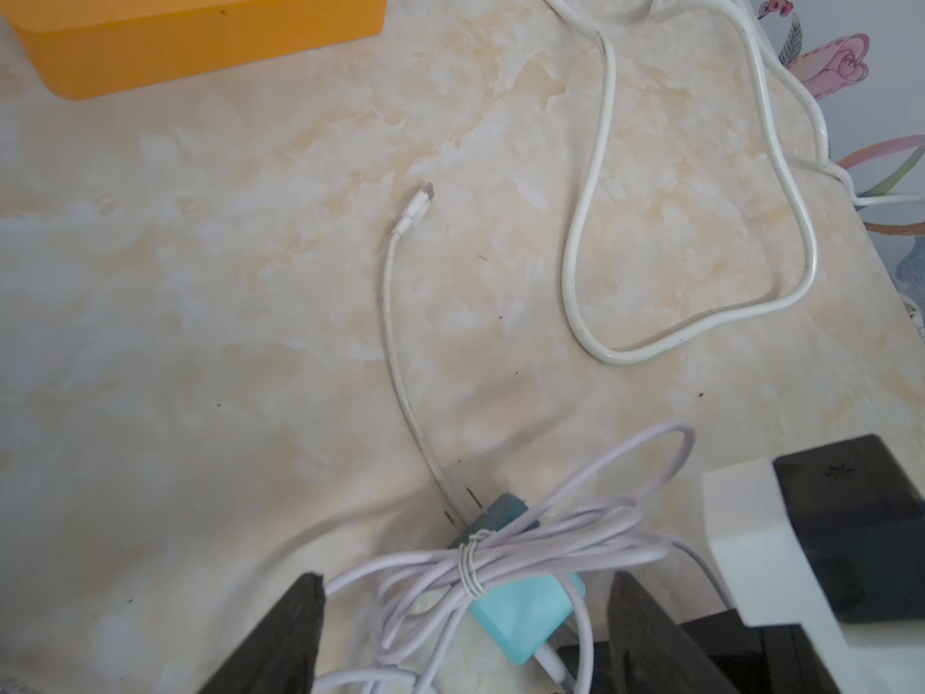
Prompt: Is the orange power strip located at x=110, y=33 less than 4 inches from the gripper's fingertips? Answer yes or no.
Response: No.

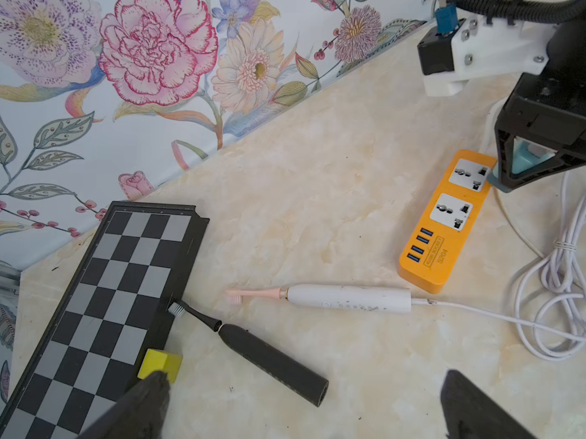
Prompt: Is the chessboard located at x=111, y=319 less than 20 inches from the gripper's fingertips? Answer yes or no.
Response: Yes.

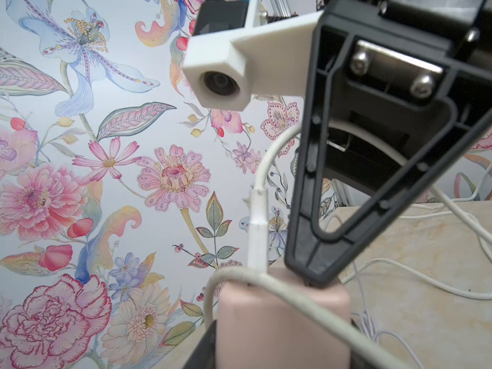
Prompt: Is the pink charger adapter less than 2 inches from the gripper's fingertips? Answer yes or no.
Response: Yes.

